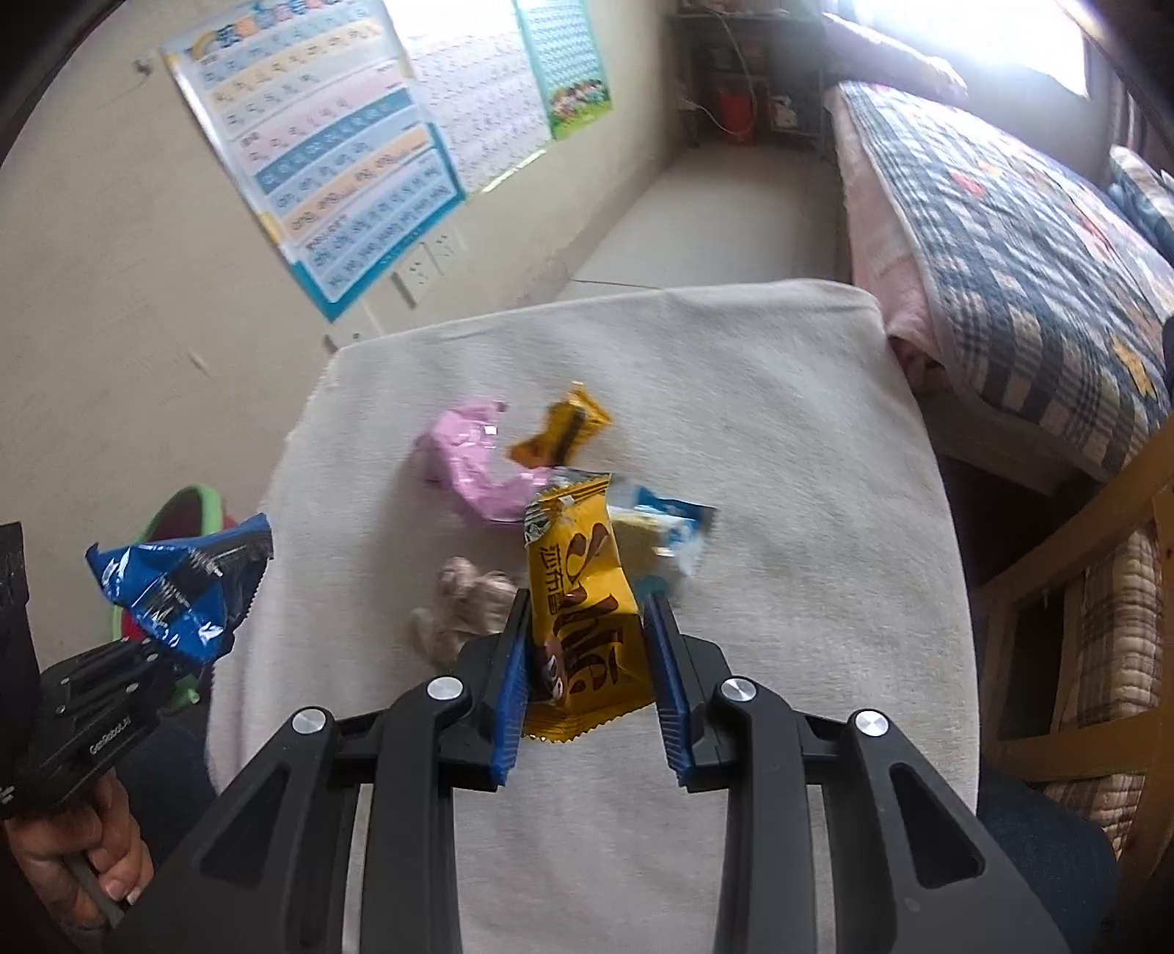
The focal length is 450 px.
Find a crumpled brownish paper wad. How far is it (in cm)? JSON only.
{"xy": [462, 602], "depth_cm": 20.2}
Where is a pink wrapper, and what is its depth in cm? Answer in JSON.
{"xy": [469, 470], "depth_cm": 24.6}
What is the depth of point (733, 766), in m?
0.063
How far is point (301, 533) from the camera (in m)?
0.311
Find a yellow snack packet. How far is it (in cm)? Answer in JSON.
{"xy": [580, 610], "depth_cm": 10.5}
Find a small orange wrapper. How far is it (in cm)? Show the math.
Pixel: (565, 430)
Edge pixels: (545, 420), (577, 452)
Size in the image = sqrt((577 - 545)**2 + (452 - 420)**2) = 45 px
Actual size ~ 2.6 cm
Depth = focal length * actual size / size in the image = 450 * 2.6 / 45 = 26.0 cm
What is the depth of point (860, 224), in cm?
44.9
